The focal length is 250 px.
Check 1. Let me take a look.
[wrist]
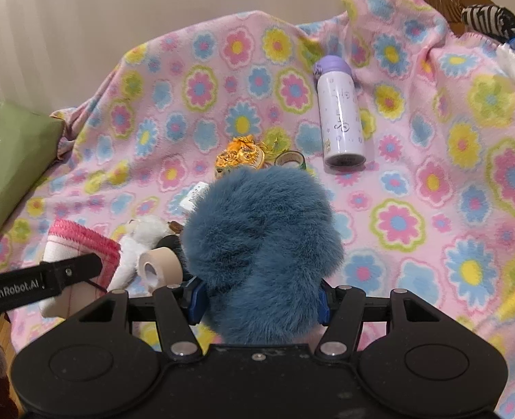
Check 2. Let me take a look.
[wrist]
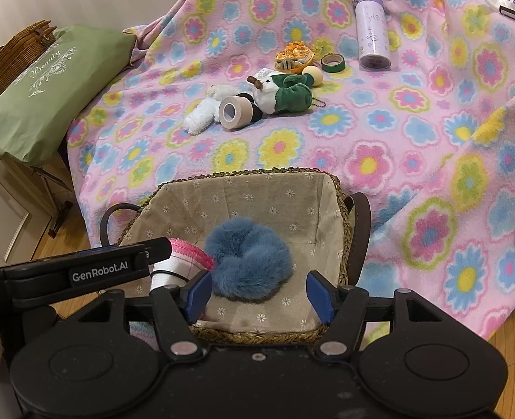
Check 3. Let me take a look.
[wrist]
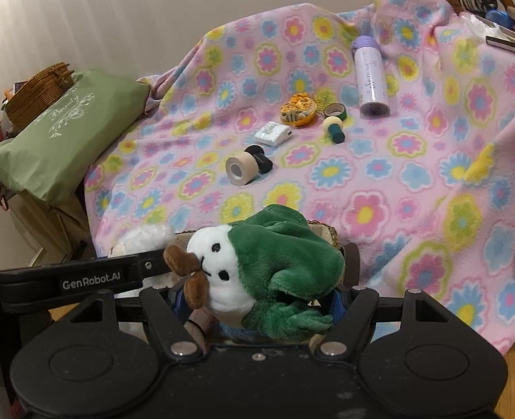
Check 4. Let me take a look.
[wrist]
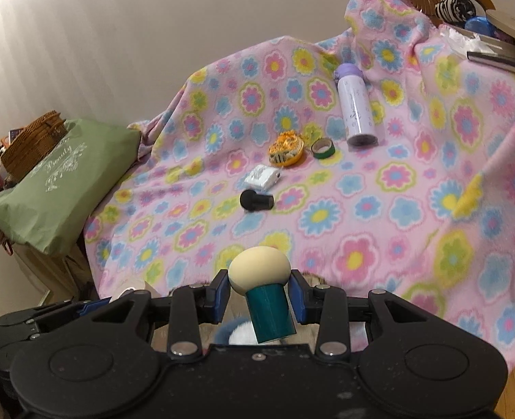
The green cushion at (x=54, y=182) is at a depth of 0.50 meters.
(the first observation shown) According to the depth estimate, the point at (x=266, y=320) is 0.10 meters from the camera.
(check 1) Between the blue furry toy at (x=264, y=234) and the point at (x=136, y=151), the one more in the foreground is the blue furry toy at (x=264, y=234).
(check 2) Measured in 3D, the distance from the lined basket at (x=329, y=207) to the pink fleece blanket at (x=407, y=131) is 0.15 meters.
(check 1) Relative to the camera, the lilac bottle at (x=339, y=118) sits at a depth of 0.34 meters.
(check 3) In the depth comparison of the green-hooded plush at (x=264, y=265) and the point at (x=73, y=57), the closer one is the green-hooded plush at (x=264, y=265).
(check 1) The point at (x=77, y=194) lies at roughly 0.43 meters from the camera.
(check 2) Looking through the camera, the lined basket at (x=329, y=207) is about 0.24 meters away.
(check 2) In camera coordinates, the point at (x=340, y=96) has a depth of 0.36 meters.
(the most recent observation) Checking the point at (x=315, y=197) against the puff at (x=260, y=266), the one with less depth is the puff at (x=260, y=266).
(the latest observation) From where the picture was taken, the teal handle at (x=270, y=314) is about 0.11 meters away.
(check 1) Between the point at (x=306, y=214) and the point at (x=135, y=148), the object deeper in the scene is the point at (x=135, y=148).
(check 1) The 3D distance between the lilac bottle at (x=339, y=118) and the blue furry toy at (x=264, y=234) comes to 0.29 meters.
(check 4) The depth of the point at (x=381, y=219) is 0.30 meters.
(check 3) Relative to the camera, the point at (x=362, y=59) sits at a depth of 0.43 meters.
